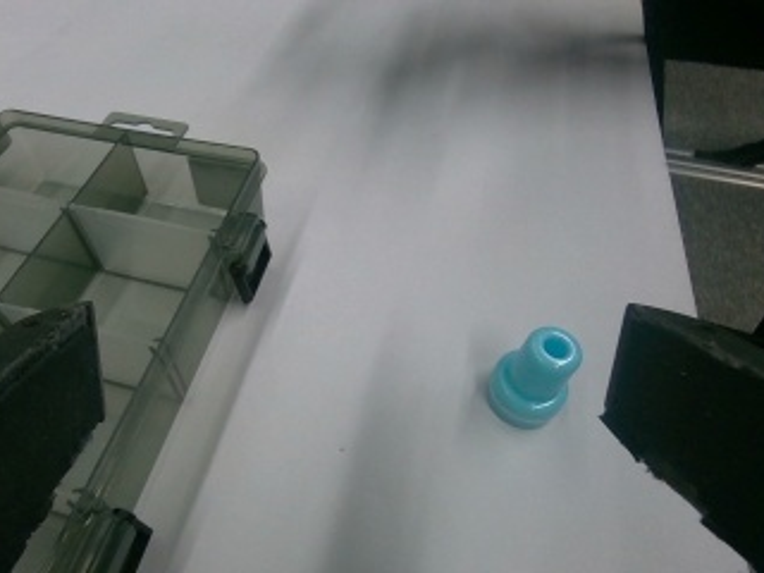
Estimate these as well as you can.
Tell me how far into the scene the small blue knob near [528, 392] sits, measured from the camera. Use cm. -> Close to 18 cm.
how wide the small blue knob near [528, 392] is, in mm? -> I'd estimate 25 mm.
